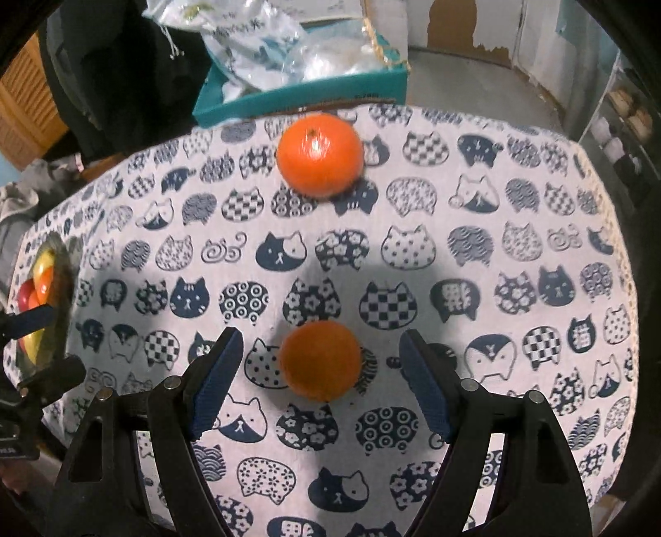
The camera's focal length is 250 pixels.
Find the distance between point (267,79) and the camera. In cm, please. No need to be exact. Write numbers in words. -> Thirty-five centimetres
Depth estimate for point (448,177), please. In cm, please. No need to be exact. Write numbers in words. -> Nineteen centimetres
Which object, point (165,238) or point (274,383), has more distance to the camera? -> Point (165,238)
Tell me how far into the scene point (505,212) sits, measured from the camera. In cm, please. No need to be exact. Write numbers in words. -> Seventeen centimetres
how far away is point (159,207) from the camera in this shot
In cm, please. No need to be exact. Write numbers in words. -> Twenty-three centimetres
Say the depth of point (294,279). In cm, please. No need to be exact. Write numbers in words. -> Nineteen centimetres
